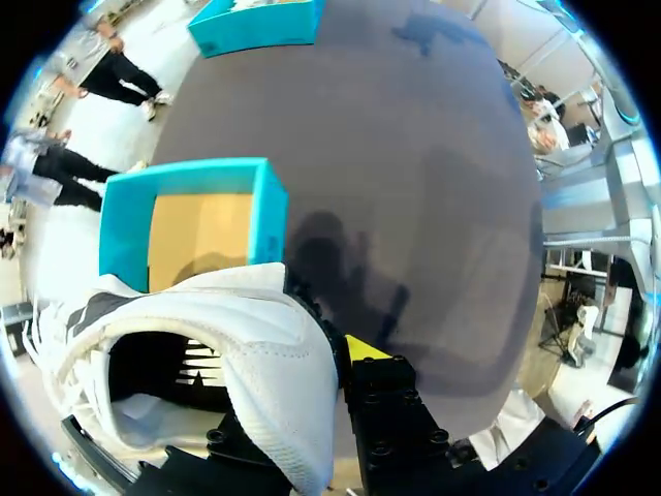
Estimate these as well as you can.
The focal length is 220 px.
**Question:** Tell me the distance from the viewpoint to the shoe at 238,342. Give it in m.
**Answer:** Approximately 0.064 meters.

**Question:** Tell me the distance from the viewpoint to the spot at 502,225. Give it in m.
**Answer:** Approximately 0.363 meters.

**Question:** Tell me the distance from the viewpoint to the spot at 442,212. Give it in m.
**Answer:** Approximately 0.358 meters.

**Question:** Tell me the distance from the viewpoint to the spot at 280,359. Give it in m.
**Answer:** Approximately 0.066 meters.

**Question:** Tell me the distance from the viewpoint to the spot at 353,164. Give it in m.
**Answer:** Approximately 0.352 meters.

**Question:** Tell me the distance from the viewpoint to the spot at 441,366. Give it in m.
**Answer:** Approximately 0.362 meters.

